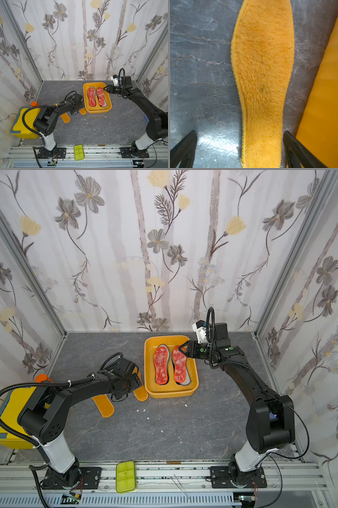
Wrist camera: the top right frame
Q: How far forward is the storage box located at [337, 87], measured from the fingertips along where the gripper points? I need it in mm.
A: ~27 millimeters
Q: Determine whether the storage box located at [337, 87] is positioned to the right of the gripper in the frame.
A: yes
